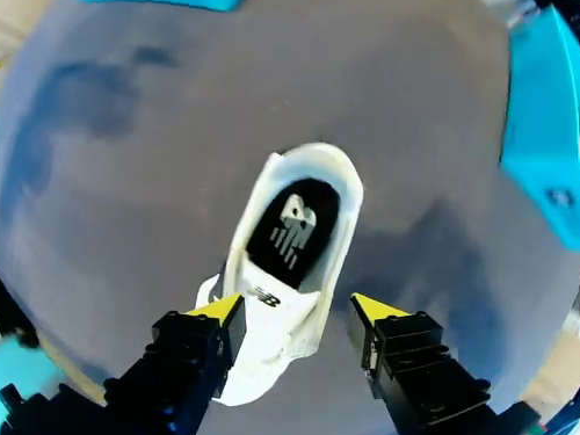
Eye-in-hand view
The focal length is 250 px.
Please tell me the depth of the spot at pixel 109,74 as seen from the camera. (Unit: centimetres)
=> 21 centimetres
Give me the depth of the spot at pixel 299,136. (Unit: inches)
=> 9 inches
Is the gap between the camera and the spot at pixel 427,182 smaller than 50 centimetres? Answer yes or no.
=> yes
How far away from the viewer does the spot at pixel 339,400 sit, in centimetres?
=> 28 centimetres
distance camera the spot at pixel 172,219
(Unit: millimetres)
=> 240 millimetres
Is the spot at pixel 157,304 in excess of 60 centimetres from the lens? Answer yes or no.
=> no
